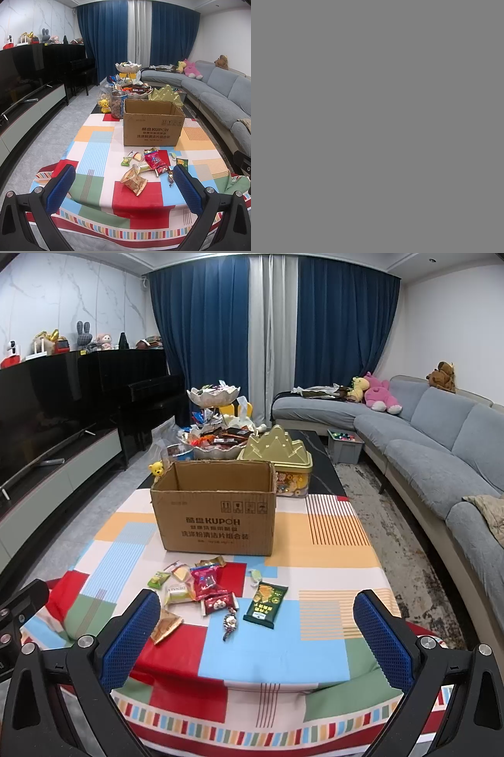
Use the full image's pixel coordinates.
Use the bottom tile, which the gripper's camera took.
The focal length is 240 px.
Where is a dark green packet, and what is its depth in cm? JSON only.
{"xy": [266, 603], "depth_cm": 38.6}
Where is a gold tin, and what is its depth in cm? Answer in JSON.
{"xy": [281, 457], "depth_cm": 62.0}
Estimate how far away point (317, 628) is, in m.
0.356
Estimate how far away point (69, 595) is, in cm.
37.7
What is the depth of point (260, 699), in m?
0.286
